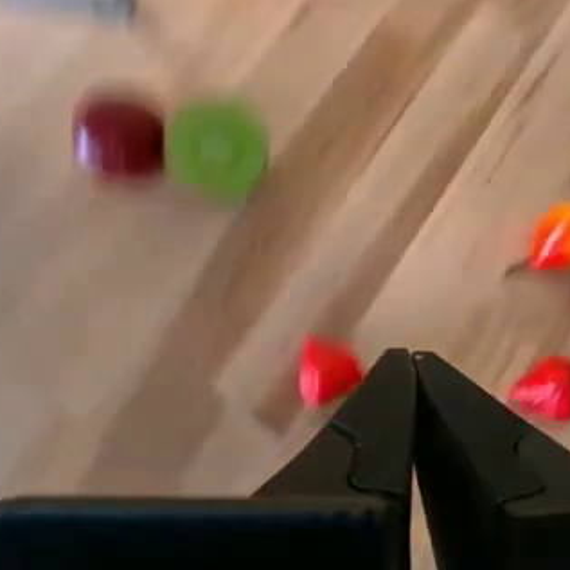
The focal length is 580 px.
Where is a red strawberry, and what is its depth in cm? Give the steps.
Position in the image: (329, 364)
Edge pixels: (330, 342), (330, 400)
Apparent size = 400 - 342 = 58 px
Real size ≈ 2.9 cm
Depth = focal length * real size / apparent size = 580 * 2.9 / 58 = 29.0 cm
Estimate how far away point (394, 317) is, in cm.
31.0
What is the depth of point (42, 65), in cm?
32.4
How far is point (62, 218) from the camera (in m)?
0.307
